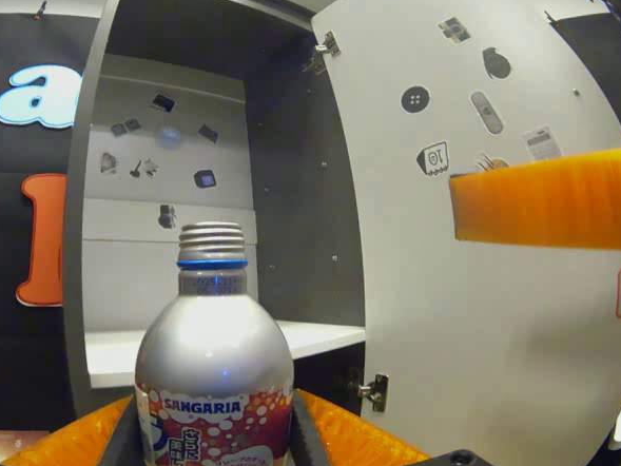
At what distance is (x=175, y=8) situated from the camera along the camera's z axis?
415mm

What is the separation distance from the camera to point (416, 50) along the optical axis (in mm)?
373

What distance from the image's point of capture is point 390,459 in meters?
0.086

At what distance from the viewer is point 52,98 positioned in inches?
22.49

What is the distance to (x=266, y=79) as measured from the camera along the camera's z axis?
654mm

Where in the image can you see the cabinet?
(214, 177)

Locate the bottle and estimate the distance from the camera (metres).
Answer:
[214,399], 0.095 metres

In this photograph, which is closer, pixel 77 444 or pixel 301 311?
pixel 77 444

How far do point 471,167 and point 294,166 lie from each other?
1.066 feet

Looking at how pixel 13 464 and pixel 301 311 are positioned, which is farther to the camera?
pixel 301 311

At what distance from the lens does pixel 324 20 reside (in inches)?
19.57

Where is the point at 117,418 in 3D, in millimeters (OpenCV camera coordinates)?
(-72, 87, 101)

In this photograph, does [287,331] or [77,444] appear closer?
[77,444]

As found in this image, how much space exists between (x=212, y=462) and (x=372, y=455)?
57mm

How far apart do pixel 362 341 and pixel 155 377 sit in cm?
34.1

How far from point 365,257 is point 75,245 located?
0.349 meters

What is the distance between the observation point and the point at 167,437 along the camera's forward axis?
93 millimetres

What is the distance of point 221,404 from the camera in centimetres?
9.5

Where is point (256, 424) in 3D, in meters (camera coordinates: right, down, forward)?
(-0.014, 0.076, 0.100)
